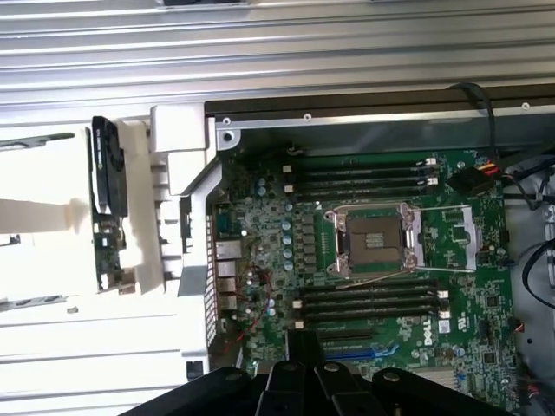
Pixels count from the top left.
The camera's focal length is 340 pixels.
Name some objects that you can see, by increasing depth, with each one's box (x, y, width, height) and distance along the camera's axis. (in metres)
black power connector: [447, 166, 48, 30]; 0.227 m
green computer motherboard: [213, 150, 304, 261]; 0.358 m
metal CPU socket: [324, 203, 92, 74]; 0.360 m

